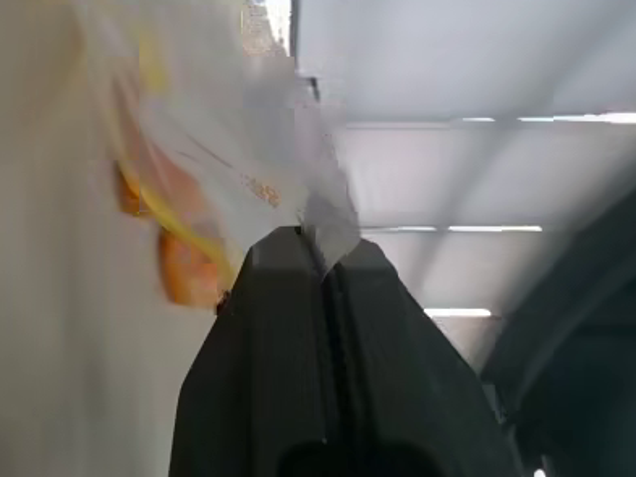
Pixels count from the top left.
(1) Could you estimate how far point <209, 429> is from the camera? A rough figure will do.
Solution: 6 cm.
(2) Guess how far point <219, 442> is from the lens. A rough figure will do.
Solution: 6 cm.
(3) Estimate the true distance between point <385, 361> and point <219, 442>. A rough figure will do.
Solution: 2 cm.
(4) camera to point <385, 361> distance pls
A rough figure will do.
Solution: 7 cm.
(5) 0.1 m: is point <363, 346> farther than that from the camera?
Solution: Nope.
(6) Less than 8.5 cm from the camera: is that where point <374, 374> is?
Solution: Yep.
